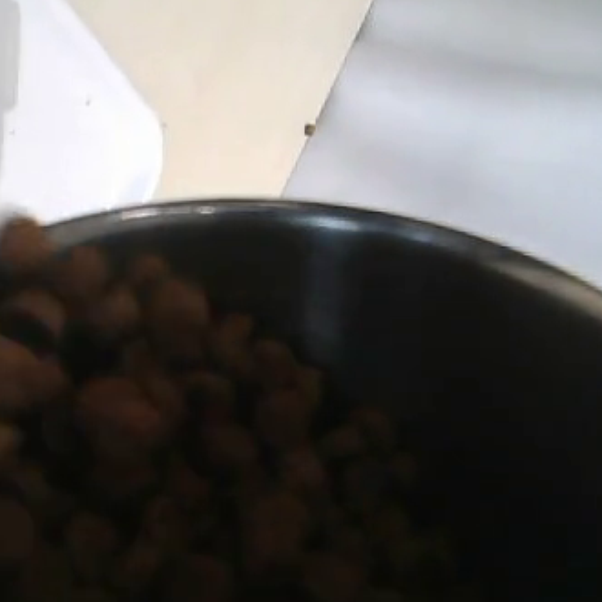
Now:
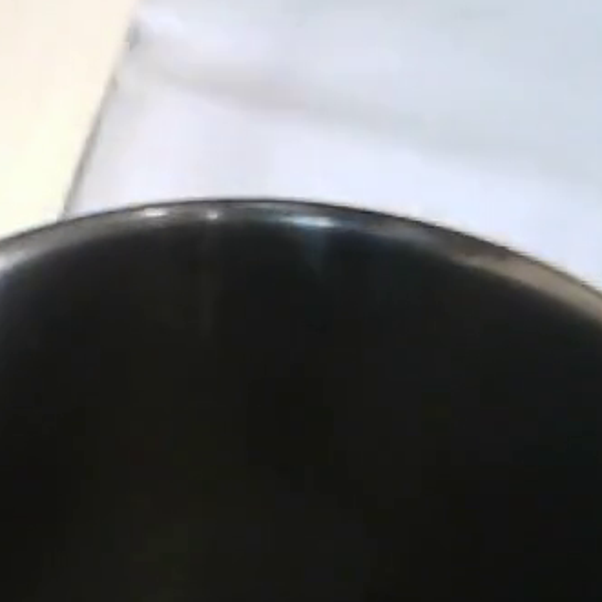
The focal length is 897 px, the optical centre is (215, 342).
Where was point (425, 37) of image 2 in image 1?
hidden
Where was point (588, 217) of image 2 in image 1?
out of view
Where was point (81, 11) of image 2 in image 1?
hidden
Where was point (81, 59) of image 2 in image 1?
hidden
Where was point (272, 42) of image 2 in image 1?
hidden
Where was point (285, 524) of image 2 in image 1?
on the gripper
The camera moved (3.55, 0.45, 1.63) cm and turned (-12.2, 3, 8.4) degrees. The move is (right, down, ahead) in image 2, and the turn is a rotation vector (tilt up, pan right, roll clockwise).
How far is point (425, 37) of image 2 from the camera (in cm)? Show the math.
Same point in image 1: hidden, so can't triangulate
Estimated depth ≈ 51.3 cm
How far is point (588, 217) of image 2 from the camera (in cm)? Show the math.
Same point in image 1: out of view, so can't triangulate
Estimated depth ≈ 46.7 cm
